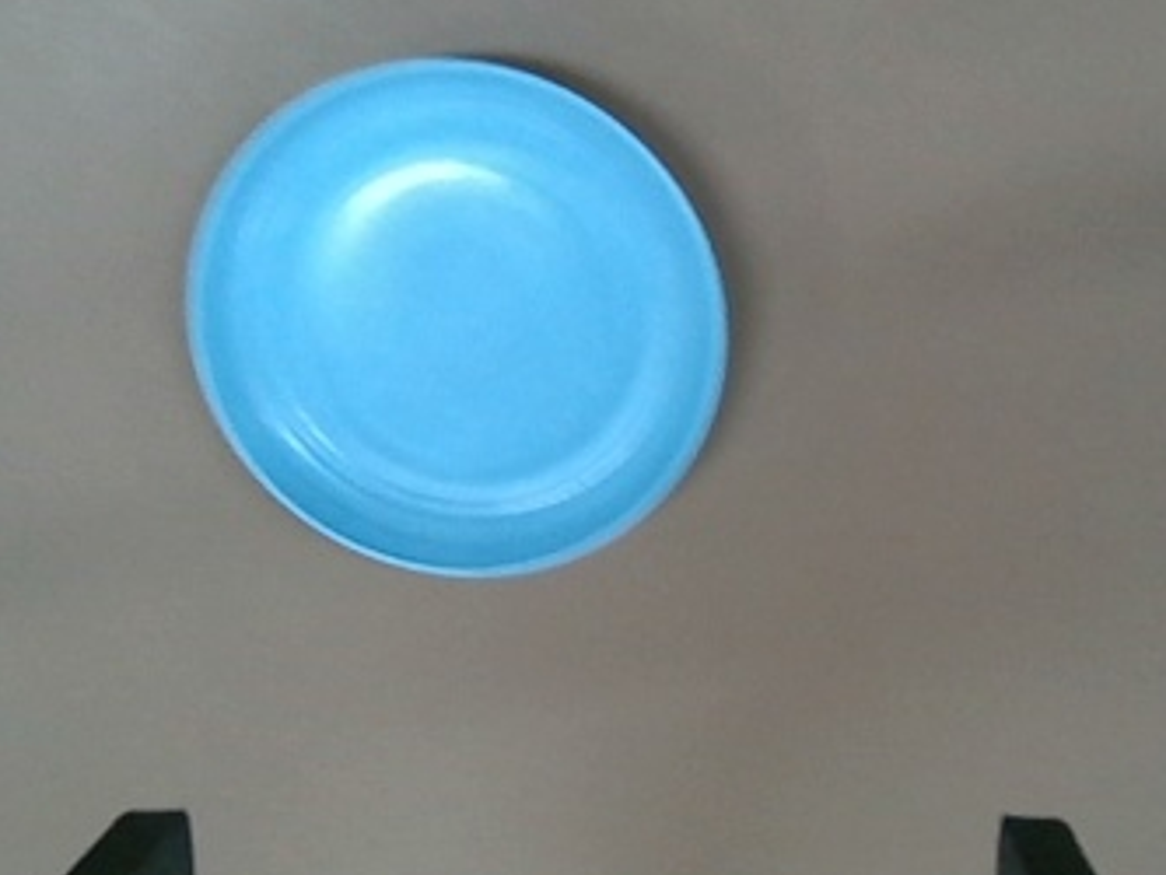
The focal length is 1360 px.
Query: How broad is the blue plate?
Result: 197 millimetres
